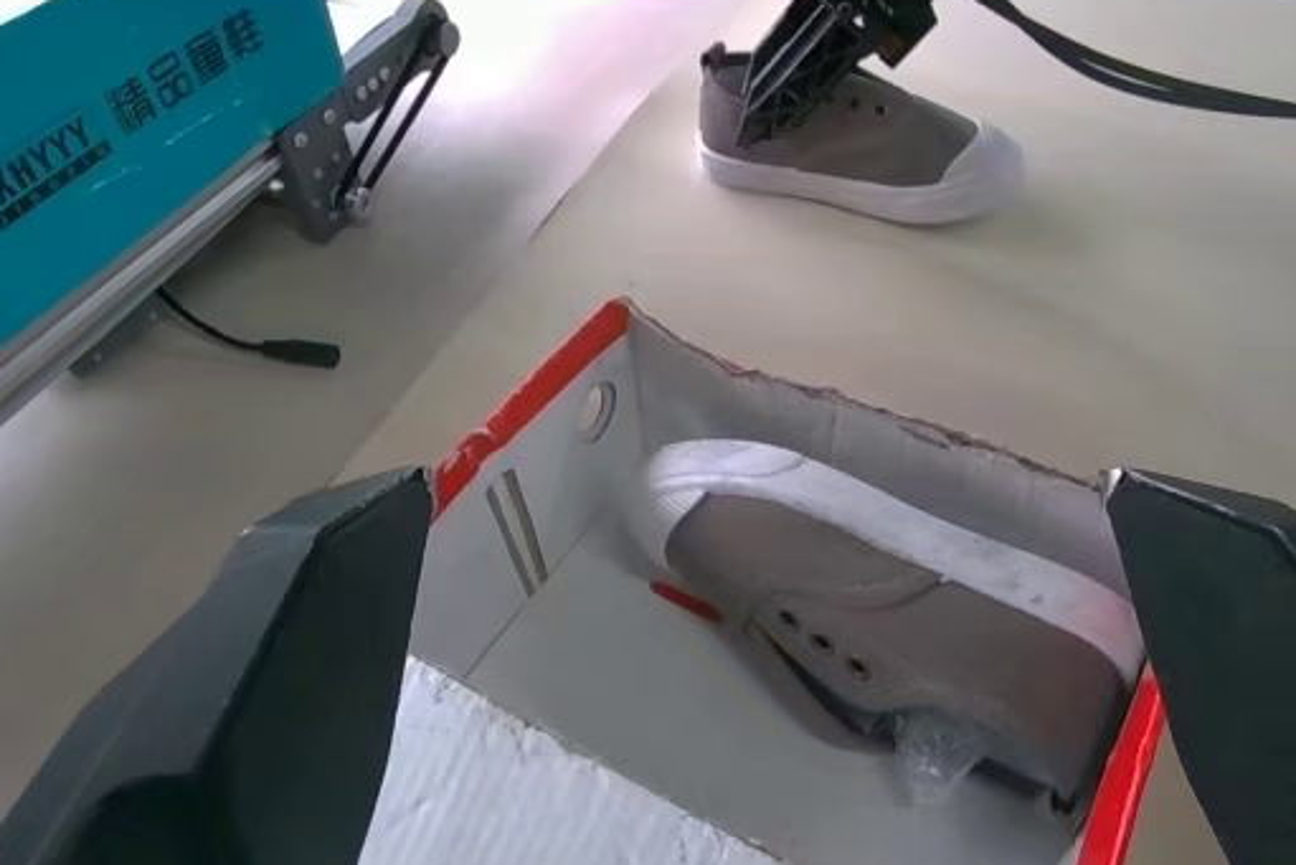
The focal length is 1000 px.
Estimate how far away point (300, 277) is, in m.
0.492
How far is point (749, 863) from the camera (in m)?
0.214
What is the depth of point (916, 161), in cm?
47.0
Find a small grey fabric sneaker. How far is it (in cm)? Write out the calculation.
Position in the image: (883, 153)
Opposite edges: (702, 109), (1019, 177)
Apparent size = √((1019 - 702)² + (177 - 109)²) = 324 px
True size ≈ 16.0 cm
Depth = focal length · true size / apparent size = 1000 · 16.0 / 324 = 49.4 cm
